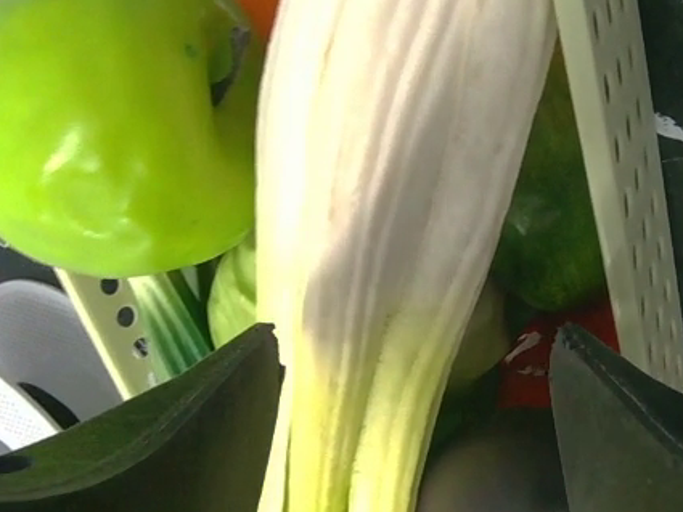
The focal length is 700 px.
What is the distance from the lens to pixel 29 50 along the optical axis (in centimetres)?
15.1

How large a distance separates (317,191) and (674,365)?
0.125 metres

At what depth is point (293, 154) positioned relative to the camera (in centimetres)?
15.0

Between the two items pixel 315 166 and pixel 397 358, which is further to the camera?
pixel 397 358

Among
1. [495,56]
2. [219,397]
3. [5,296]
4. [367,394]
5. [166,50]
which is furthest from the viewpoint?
[5,296]

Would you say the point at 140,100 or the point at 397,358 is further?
the point at 397,358

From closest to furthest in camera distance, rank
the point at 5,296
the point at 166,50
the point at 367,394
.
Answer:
1. the point at 166,50
2. the point at 367,394
3. the point at 5,296

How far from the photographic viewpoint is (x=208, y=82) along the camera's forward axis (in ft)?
0.526

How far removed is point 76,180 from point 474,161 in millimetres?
84

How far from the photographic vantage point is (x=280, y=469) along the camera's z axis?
0.188 m

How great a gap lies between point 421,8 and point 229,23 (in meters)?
0.056

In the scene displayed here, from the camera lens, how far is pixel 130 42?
5.94 inches

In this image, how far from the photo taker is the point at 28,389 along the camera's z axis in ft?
1.756

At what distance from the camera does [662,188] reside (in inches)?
8.13

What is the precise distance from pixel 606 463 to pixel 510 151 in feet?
0.225

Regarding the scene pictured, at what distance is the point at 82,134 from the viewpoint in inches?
5.90

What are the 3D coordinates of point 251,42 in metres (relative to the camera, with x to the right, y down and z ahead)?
(-0.021, -0.051, 0.170)

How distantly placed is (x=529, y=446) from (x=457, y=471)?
2.8cm

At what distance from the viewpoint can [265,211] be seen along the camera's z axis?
16.1cm

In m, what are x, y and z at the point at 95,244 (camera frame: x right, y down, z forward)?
(-0.054, -0.003, 0.162)

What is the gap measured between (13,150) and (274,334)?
68 mm

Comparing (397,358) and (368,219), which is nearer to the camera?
(368,219)

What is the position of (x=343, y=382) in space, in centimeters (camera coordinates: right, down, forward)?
(0.1, 3.1, 17.3)
